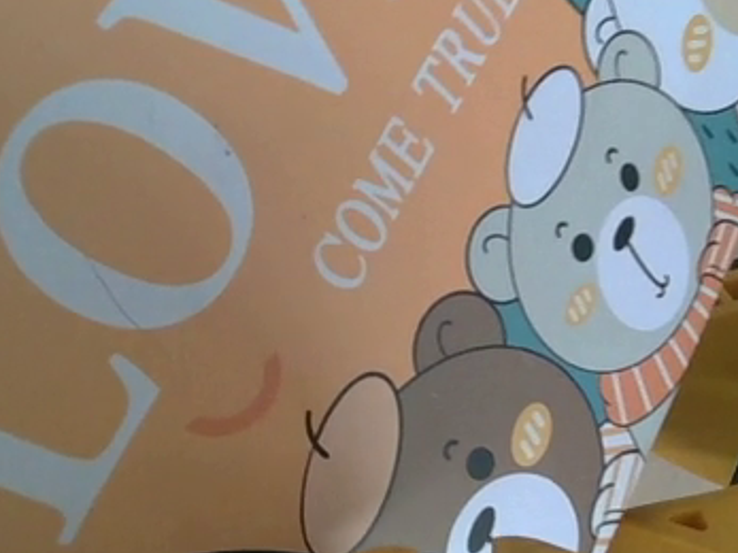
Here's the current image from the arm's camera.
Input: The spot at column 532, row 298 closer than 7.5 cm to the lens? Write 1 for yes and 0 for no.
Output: 0
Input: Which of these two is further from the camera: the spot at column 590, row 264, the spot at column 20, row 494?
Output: The spot at column 590, row 264
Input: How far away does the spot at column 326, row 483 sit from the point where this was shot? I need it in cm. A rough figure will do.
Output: 10 cm
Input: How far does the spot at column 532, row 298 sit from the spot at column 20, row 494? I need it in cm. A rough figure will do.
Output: 7 cm
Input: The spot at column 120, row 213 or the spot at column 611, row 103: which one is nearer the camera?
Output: The spot at column 120, row 213
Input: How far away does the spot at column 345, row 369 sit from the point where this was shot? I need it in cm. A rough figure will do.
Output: 10 cm
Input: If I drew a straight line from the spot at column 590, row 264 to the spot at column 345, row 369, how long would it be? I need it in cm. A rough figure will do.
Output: 4 cm
